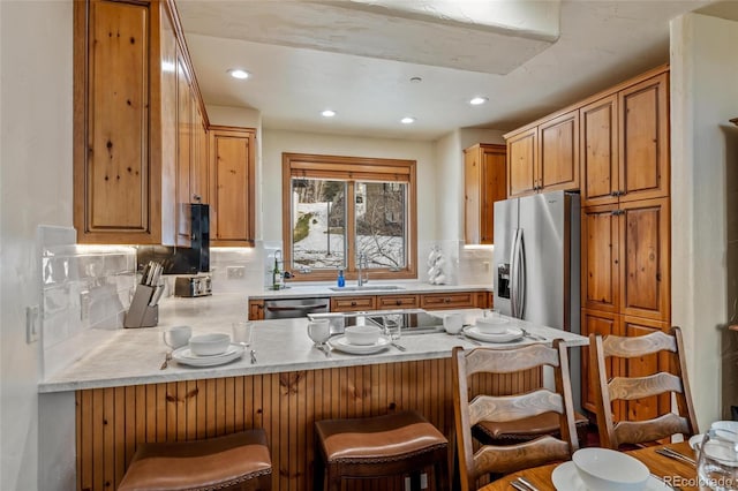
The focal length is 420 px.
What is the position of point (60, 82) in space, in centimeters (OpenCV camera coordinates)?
(-109, -58, 149)

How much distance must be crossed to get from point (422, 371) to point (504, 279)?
7.07 ft

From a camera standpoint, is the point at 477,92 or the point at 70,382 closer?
the point at 70,382

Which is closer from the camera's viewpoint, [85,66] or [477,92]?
[85,66]

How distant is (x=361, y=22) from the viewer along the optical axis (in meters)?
1.94

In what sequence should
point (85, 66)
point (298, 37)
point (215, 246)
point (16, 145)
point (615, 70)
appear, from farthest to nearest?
point (215, 246), point (615, 70), point (298, 37), point (85, 66), point (16, 145)

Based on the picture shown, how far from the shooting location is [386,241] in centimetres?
507

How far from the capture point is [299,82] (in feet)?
10.8

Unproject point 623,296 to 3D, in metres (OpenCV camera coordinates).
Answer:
(1.69, 0.34, 2.80)

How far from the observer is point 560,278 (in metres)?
3.11

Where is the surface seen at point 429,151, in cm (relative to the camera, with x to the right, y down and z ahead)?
(74, -115, 514)

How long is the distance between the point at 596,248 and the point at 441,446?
2.18 m

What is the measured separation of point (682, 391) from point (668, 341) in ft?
0.57

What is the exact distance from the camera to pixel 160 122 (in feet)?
5.54

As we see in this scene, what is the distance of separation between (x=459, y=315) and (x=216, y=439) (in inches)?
47.3

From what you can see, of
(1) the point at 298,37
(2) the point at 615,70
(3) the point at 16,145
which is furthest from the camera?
(2) the point at 615,70

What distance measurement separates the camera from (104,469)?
5.08ft

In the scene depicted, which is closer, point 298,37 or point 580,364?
point 298,37

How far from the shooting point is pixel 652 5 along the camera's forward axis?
2.22 m

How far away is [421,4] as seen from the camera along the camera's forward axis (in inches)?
74.5

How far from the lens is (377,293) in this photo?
411cm

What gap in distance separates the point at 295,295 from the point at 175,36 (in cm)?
238

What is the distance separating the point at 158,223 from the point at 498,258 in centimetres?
302
